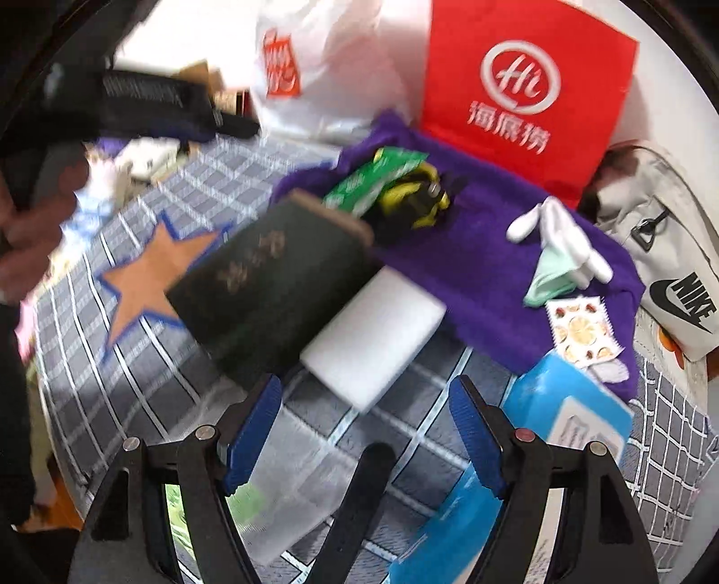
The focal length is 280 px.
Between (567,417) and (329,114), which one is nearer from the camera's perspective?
(567,417)

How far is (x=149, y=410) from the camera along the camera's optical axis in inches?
5.98

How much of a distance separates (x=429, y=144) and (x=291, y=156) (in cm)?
18.2

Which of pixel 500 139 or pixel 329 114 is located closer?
pixel 500 139

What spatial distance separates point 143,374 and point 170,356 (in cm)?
3.2

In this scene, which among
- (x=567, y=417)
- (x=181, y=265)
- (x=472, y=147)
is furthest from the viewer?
(x=472, y=147)

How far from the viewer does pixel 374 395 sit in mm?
144

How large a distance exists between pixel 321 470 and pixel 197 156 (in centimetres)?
44.5

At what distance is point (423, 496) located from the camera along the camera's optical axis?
5.47 inches

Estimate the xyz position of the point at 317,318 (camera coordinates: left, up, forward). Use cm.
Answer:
(2.9, -0.8, 16.5)

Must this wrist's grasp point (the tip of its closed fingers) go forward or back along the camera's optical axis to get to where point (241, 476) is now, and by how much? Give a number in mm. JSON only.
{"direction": "back", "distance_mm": 64}

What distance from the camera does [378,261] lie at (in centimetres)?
18.7

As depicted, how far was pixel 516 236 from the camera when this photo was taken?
242 millimetres

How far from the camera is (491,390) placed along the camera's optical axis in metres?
0.176

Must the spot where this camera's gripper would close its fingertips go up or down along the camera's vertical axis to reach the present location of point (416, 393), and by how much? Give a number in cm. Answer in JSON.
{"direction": "down", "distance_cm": 2.1}

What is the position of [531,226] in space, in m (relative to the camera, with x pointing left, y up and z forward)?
(-0.167, 0.080, 0.235)

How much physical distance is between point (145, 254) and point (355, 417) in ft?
0.921

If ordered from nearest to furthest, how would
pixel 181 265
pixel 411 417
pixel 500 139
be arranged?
pixel 411 417 → pixel 181 265 → pixel 500 139

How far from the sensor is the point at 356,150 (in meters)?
0.271

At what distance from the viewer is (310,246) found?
0.158m

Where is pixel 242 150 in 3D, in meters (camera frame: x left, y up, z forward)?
(0.182, 0.231, 0.334)

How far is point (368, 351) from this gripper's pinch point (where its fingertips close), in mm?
27

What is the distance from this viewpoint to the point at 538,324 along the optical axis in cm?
19.8

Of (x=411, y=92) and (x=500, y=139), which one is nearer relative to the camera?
(x=500, y=139)

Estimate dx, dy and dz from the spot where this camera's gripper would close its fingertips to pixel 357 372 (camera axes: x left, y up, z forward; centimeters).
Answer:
(0.6, 0.0, 2.0)

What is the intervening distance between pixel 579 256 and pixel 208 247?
339 mm

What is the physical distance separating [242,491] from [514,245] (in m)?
0.309
